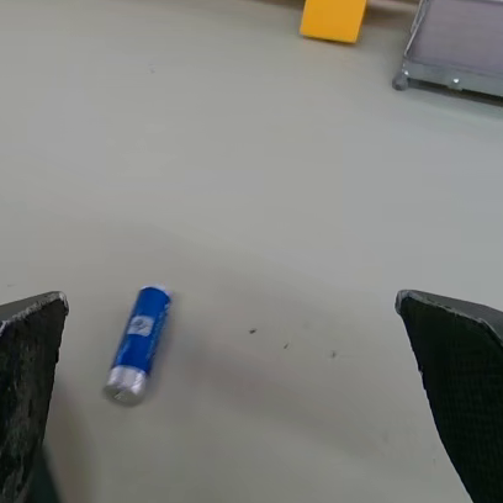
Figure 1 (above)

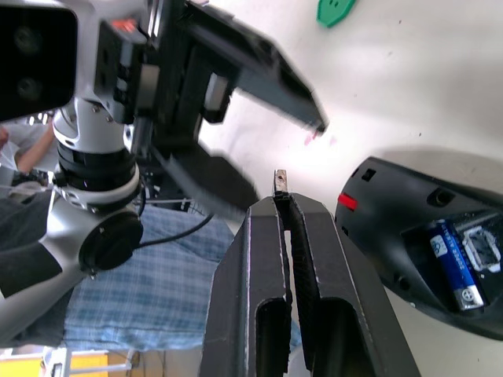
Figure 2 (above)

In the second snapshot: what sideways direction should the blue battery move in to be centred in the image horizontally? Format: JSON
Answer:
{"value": "left"}
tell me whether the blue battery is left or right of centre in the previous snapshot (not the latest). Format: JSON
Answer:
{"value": "left"}
